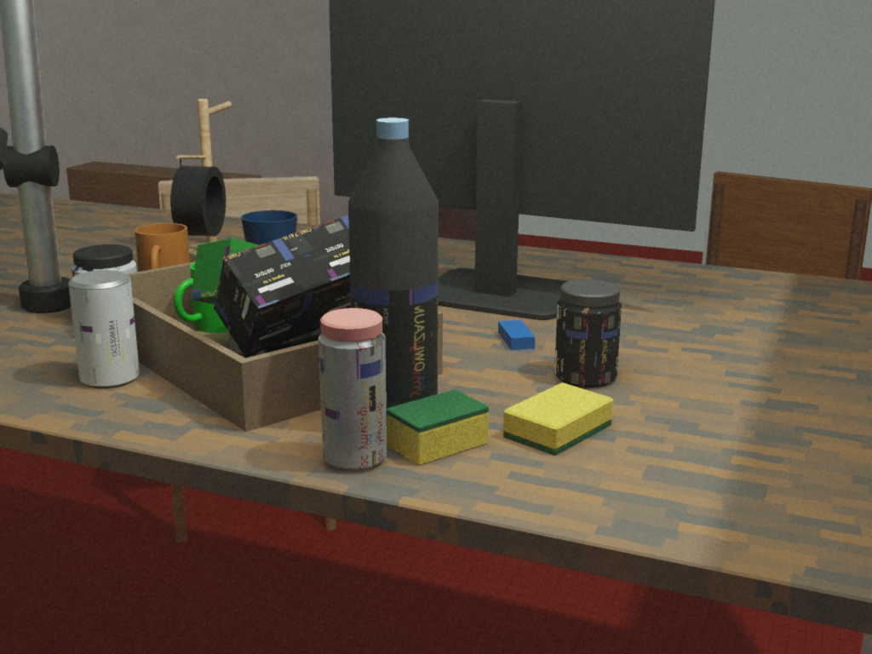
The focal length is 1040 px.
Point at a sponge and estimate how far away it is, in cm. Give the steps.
Pixel: (437, 427)
Opposite edges: (386, 441), (488, 413)
Size in pixels = sqrt((488 - 386)**2 + (441 - 413)**2) = 106 px
Actual size ~ 10.3 cm
Distance from the camera = focal length * actual size / size in pixels = 1040 * 10.3 / 106 = 101.1 cm
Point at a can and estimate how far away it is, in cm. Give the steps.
Pixel: (104, 329)
Opposite edges: (98, 271), (109, 387)
Size in pixels = sqrt((109 - 98)**2 + (387 - 271)**2) = 117 px
Actual size ~ 13.0 cm
Distance from the camera = focal length * actual size / size in pixels = 1040 * 13.0 / 117 = 115.6 cm
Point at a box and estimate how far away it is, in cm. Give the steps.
Pixel: (284, 286)
Opposite edges: (273, 241), (305, 333)
Size in pixels = sqrt((305 - 273)**2 + (333 - 241)**2) = 97 px
Actual size ~ 11.0 cm
Distance from the camera = focal length * actual size / size in pixels = 1040 * 11.0 / 97 = 117.9 cm
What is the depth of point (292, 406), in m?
1.09
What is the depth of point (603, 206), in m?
1.40
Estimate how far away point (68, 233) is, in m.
1.86
